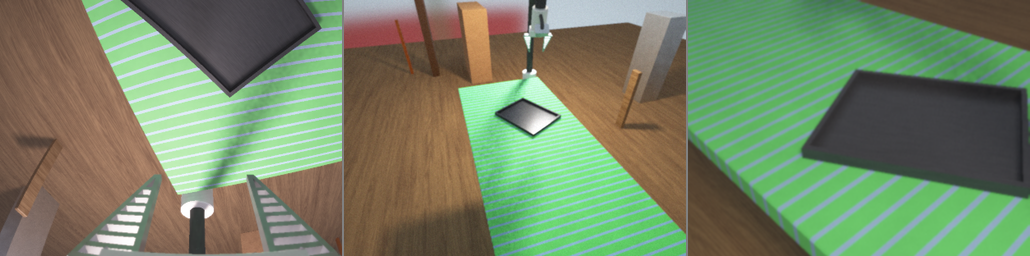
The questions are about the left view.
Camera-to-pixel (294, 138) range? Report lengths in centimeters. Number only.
48
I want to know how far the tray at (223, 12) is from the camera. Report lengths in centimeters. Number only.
35
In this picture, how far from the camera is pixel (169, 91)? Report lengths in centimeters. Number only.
44
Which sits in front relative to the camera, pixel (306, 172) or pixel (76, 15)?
pixel (76, 15)
